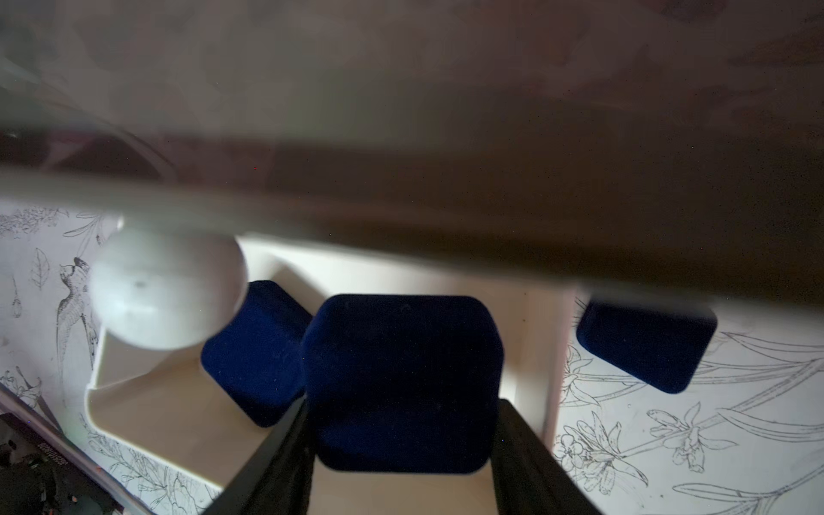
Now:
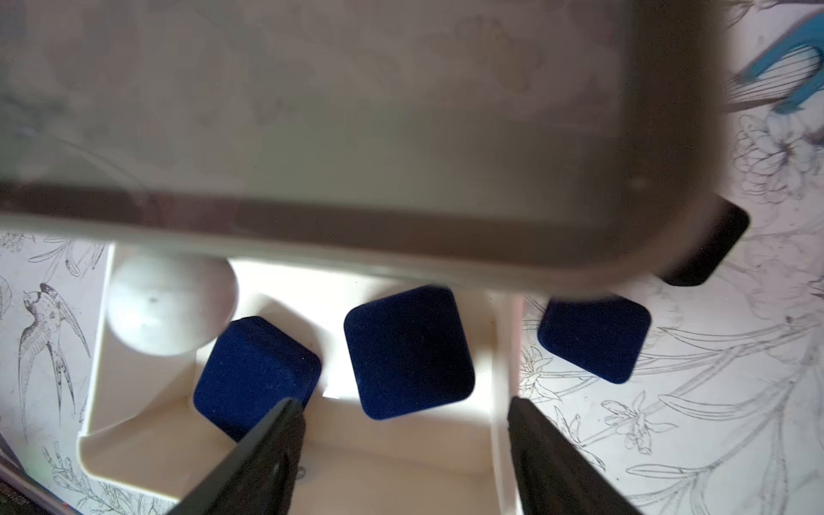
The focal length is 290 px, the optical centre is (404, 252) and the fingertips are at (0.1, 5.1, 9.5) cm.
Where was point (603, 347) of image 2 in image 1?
[655, 352]
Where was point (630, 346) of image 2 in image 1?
[688, 353]
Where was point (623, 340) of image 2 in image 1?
[680, 345]
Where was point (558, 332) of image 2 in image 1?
[601, 332]
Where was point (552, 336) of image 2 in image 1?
[594, 335]
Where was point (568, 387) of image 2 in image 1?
[609, 392]
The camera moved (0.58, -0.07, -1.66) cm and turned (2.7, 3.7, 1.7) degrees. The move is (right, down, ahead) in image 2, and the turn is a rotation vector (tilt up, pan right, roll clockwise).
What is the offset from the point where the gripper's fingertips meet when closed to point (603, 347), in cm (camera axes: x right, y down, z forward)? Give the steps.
In image 1: (655, 352)
Lens distortion: small
With the camera's turn undone = (655, 352) rotated by (-2.7, -3.7, -1.7) degrees = (631, 355)
Parallax in x = 631 - 603 = 28 px
Pixels from centre = 631 - 404 = 227 px
Depth = (focal length * move right - pixels from centre * move ahead) / parallax = (290 * 0.58 - 227 * (-1.66)) / 28 = (168.2 - (-376.82)) / 28 = 545.02 / 28 = 19.5 cm
Right of the camera ~ 13.4 cm
Down from the camera ~ 6.0 cm
Offset = (right, down, depth) - fingertips = (13.4, 6.0, 19.5) - (0.1, 5.1, 9.5) = (13.3, 0.9, 10.0) cm
Between the fingers? no
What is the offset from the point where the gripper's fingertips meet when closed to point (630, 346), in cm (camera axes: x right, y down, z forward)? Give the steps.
In image 1: (688, 353)
Lens distortion: small
With the camera's turn undone = (688, 353) rotated by (-2.7, -3.7, -1.7) degrees = (660, 354)
Parallax in x = 660 - 630 = 30 px
Pixels from centre = 660 - 404 = 256 px
Depth = (focal length * move right - pixels from centre * move ahead) / parallax = (290 * 0.58 - 256 * (-1.66)) / 30 = (168.2 - (-424.96)) / 30 = 593.16 / 30 = 19.8 cm
Right of the camera ~ 15.4 cm
Down from the camera ~ 6.0 cm
Offset = (right, down, depth) - fingertips = (15.4, 6.0, 19.8) - (0.1, 5.1, 9.5) = (15.3, 0.9, 10.3) cm
Between the fingers? no
